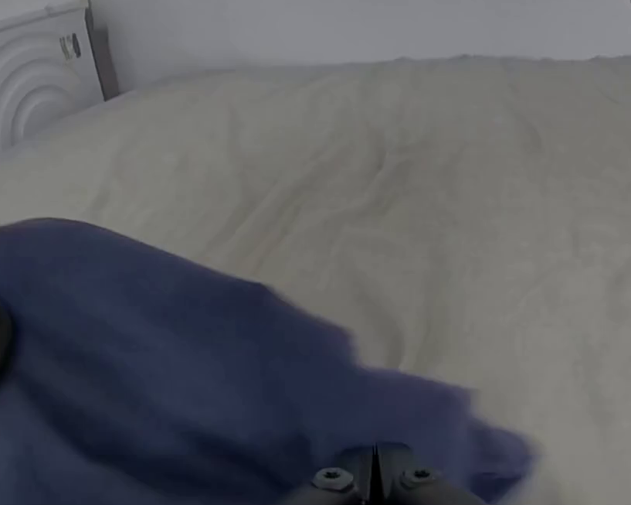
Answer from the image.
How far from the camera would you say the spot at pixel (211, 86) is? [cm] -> 93.8 cm
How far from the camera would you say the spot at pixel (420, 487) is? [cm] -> 7.6 cm
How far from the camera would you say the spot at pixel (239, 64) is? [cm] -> 124.1 cm
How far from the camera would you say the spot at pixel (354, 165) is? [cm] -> 38.0 cm
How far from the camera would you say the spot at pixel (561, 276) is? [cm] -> 21.7 cm
